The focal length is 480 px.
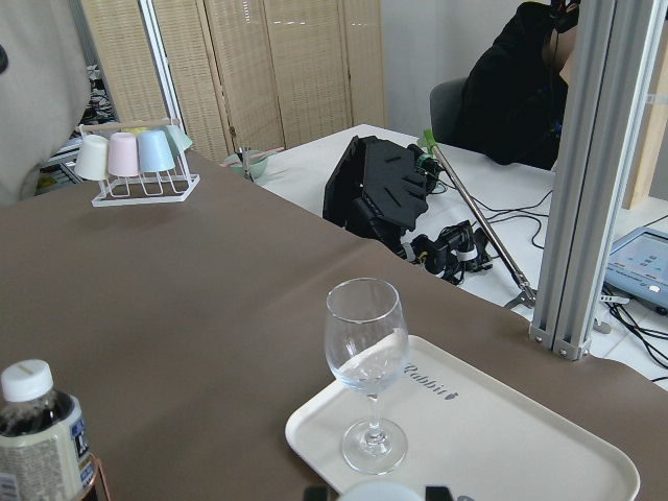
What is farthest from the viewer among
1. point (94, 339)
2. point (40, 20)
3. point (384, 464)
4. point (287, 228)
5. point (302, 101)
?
point (302, 101)

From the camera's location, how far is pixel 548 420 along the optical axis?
0.518 meters

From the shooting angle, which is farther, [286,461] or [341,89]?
[341,89]

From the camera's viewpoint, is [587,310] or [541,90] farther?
[541,90]

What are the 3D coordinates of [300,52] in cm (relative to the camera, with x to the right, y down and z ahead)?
(-16.1, -89.9, 221.0)

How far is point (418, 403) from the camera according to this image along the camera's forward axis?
21.99 inches

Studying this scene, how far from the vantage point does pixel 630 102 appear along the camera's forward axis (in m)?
0.428

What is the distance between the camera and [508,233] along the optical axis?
41.91 inches

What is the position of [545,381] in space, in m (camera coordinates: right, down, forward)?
(0.246, 0.156, 0.566)

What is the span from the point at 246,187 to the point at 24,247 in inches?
18.94

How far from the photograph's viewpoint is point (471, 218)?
1131mm

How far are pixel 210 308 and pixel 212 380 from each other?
0.518ft

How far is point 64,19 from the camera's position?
5.484 feet

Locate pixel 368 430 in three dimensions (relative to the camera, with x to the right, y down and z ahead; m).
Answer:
(0.035, 0.191, 0.508)

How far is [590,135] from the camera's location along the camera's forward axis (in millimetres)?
467

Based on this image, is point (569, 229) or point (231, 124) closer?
point (569, 229)

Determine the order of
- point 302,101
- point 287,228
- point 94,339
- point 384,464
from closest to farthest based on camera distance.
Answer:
point 384,464 → point 94,339 → point 287,228 → point 302,101

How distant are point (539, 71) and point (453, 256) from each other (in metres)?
0.702

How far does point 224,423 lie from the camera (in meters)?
0.564

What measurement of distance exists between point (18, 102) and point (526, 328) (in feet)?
5.655

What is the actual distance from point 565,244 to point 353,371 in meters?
0.288

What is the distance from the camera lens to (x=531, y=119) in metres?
1.333

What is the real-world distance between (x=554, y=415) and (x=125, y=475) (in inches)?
18.27
